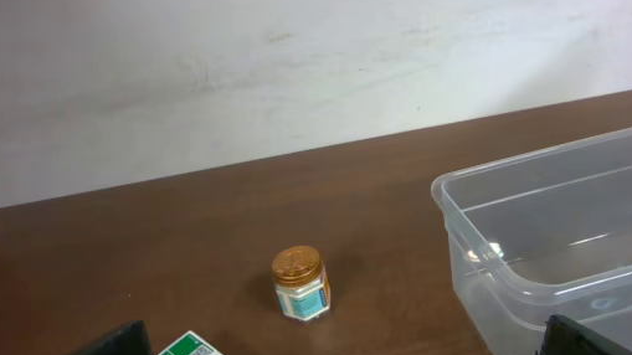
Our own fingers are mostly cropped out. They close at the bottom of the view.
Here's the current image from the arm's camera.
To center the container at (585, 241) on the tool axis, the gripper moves 20.8 cm right and 12.0 cm down.
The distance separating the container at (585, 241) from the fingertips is 33.5 cm.
